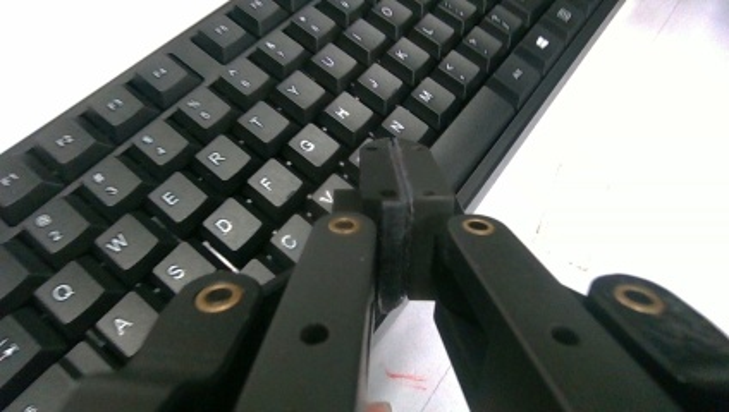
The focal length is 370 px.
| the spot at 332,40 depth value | 15.2cm |
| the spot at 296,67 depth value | 14.3cm |
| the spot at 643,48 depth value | 19.5cm |
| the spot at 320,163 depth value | 12.5cm |
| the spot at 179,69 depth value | 13.4cm |
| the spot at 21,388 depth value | 9.6cm |
